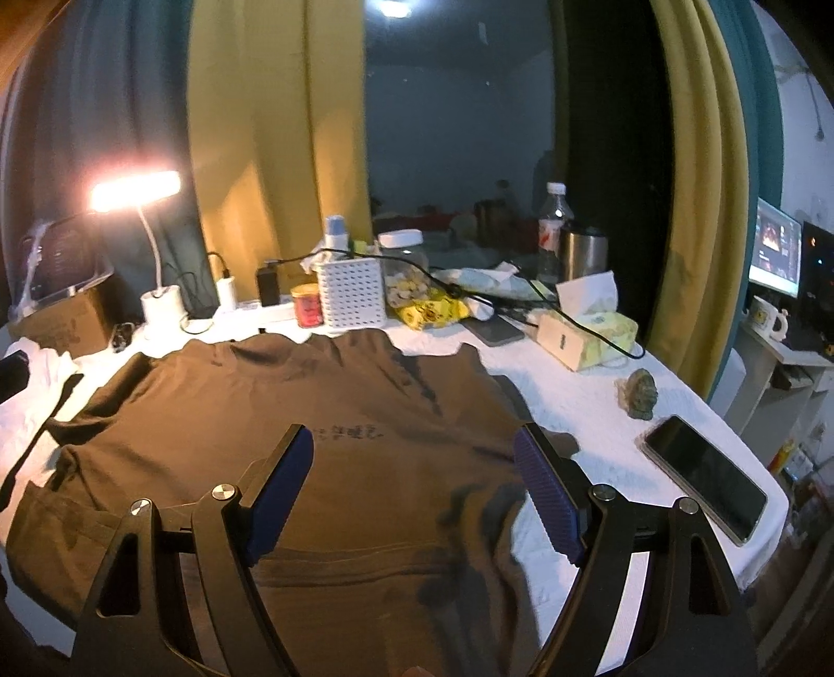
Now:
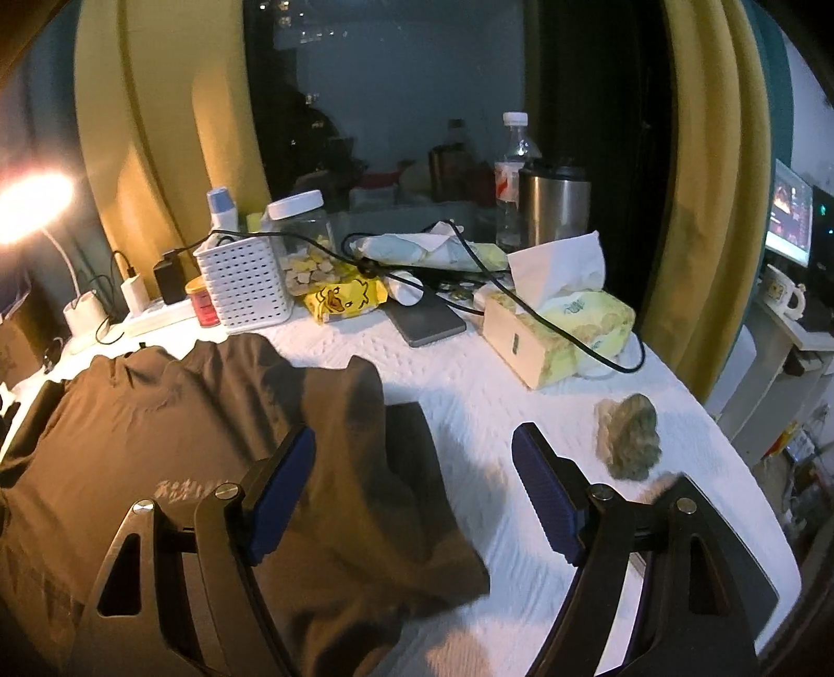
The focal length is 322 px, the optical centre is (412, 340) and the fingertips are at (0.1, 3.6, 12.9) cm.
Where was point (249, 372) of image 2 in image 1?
[374, 356]
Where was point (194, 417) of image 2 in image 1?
[329, 386]
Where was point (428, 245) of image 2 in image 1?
[498, 277]
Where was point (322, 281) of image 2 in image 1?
[418, 299]
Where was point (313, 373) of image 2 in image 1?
[423, 359]
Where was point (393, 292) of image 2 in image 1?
[472, 310]
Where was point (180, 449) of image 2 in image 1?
[318, 411]
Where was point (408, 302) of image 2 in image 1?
[482, 318]
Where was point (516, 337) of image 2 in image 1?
[563, 337]
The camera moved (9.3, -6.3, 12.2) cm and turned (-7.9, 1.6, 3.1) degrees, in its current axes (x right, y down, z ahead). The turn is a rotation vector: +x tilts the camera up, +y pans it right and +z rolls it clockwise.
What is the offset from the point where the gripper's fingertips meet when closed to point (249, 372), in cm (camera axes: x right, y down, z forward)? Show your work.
In image 1: (374, 356)
Lens distortion: too large to triangulate
Depth by eye ≈ 27.4 cm
Right of the camera ≈ -15.3 cm
Down from the camera ≈ 3.0 cm
Offset = (right, down, depth) − fingertips = (-15.3, 3.0, 27.4) − (0.1, 3.6, 12.9) = (-15.4, -0.6, 14.5) cm
If I closed now, would that point be between the fingertips? no
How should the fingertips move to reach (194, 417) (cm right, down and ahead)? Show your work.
In image 1: (329, 386)
Lens distortion: too large to triangulate
Depth by eye ≈ 23.5 cm
Right of the camera ≈ -19.7 cm
Down from the camera ≈ 7.0 cm
Offset = (right, down, depth) − fingertips = (-19.7, 7.0, 23.5) − (0.1, 3.6, 12.9) = (-19.8, 3.4, 10.6) cm
If I closed now, would that point be between the fingertips? no
